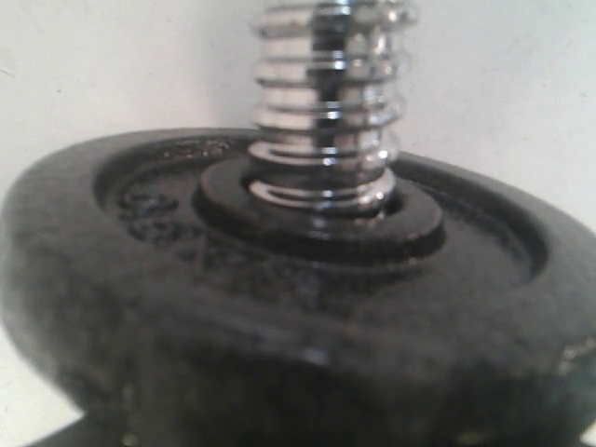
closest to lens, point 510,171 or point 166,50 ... point 166,50
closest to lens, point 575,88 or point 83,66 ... point 83,66
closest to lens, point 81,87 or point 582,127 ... point 81,87
